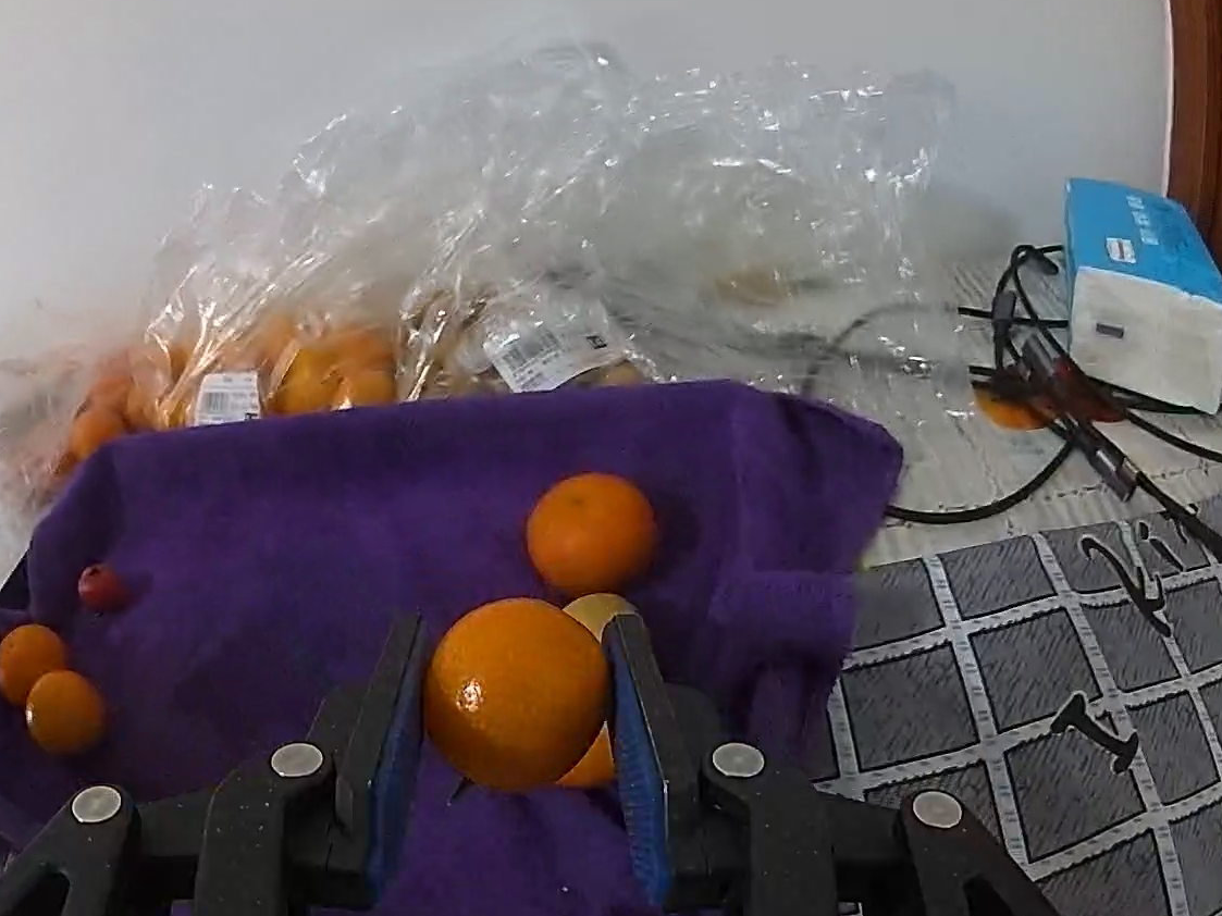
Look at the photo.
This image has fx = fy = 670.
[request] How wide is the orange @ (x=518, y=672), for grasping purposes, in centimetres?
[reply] 2.8 cm
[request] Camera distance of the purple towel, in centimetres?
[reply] 27.0 cm
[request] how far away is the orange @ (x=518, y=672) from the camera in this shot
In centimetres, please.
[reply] 9.6 cm
